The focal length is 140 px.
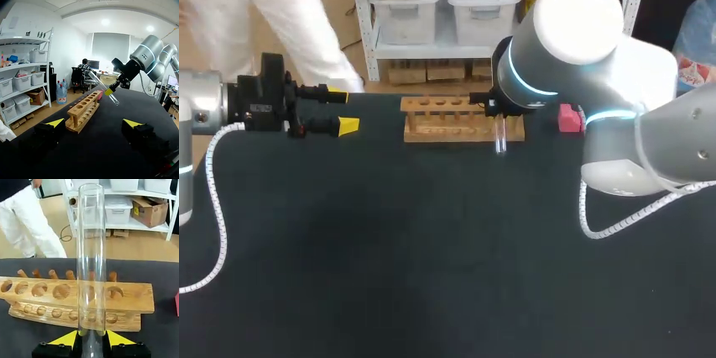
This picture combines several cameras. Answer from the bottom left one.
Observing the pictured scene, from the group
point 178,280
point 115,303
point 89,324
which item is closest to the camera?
point 89,324

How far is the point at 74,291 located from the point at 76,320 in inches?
2.86

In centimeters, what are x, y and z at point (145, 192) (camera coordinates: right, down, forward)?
(50.3, -73.1, 106.9)

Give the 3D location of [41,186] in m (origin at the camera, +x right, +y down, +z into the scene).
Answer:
(-1.223, -2.092, 2.857)

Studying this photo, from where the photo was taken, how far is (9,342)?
0.645ft

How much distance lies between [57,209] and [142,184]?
1.683 meters

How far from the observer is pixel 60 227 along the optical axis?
1.904 metres

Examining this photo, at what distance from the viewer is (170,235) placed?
1.394 metres

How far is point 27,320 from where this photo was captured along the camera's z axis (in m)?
0.224

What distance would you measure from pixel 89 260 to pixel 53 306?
0.082m

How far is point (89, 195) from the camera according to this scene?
0.105 metres

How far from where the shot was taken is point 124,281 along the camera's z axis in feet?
0.835

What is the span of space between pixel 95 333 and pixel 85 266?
0.051 metres

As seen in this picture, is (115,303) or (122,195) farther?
(122,195)

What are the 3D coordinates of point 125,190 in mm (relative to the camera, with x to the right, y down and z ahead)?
(317, -729, 1085)

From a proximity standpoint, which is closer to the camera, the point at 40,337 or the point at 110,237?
the point at 40,337

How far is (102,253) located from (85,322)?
0.053 metres

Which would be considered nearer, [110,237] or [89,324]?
[89,324]

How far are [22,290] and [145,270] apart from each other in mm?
228

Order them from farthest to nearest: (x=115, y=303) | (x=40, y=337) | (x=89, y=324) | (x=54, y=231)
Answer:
(x=54, y=231)
(x=40, y=337)
(x=115, y=303)
(x=89, y=324)

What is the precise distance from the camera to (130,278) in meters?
0.257

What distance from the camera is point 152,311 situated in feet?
0.416

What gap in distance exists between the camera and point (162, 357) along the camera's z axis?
0.505 feet
